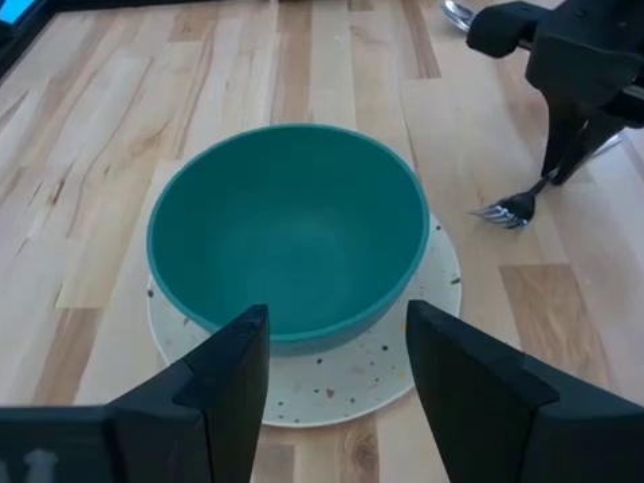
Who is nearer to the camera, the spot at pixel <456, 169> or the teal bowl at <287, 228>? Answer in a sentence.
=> The spot at pixel <456, 169> and the teal bowl at <287, 228> differ in depth, and the closer of them is the teal bowl at <287, 228>.
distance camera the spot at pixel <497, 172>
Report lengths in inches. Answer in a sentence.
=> In camera coordinates, the spot at pixel <497, 172> has a depth of 13.9 inches.
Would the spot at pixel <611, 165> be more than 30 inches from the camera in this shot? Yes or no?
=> No
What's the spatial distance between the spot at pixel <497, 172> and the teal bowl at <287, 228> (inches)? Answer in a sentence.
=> The actual distance between the spot at pixel <497, 172> and the teal bowl at <287, 228> is close to 7.0 inches.
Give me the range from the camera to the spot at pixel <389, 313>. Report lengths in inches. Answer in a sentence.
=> The distance from the camera to the spot at pixel <389, 313> is 10.7 inches.
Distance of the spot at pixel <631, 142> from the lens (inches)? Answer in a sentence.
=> The spot at pixel <631, 142> is at a depth of 14.6 inches.
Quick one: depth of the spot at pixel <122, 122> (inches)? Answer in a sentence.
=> From where the picture was taken, the spot at pixel <122, 122> is about 16.3 inches away.
